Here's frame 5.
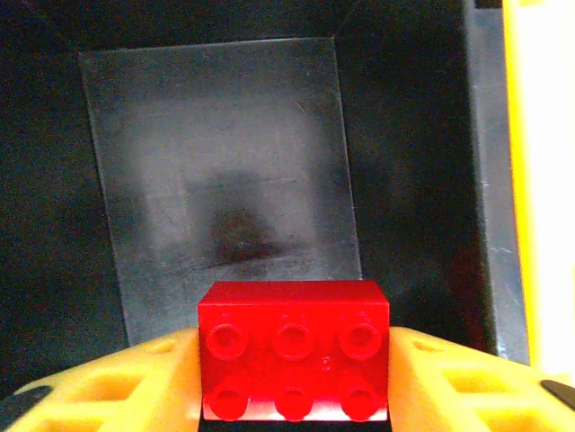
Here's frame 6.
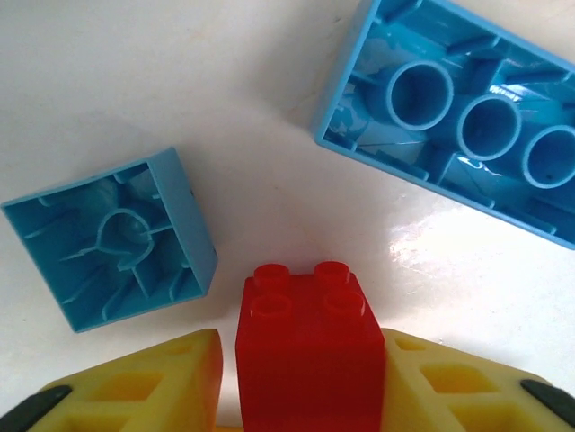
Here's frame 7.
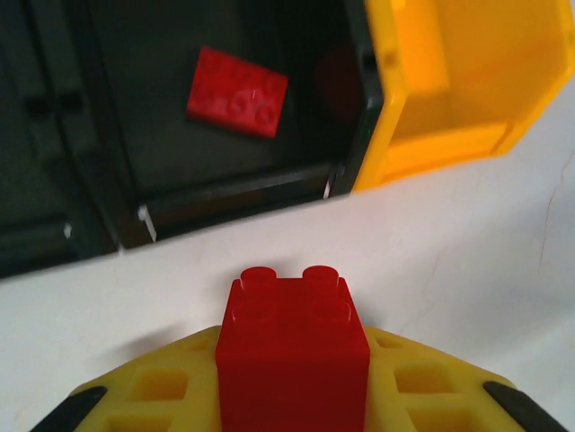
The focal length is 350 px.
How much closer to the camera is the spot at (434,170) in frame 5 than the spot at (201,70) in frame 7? 0.08 m
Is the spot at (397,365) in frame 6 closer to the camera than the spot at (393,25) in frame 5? yes
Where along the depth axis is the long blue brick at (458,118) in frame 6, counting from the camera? 0.07 m
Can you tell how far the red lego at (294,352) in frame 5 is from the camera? 0.08 m
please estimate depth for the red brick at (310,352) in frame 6 0.07 m
